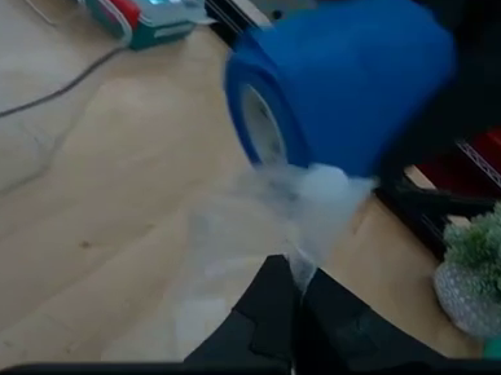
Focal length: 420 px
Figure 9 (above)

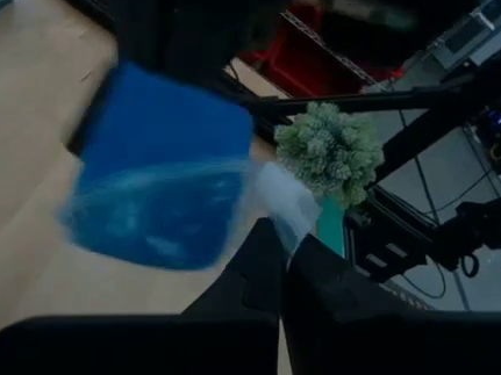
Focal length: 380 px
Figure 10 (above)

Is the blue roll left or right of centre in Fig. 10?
left

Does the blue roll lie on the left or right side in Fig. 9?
right

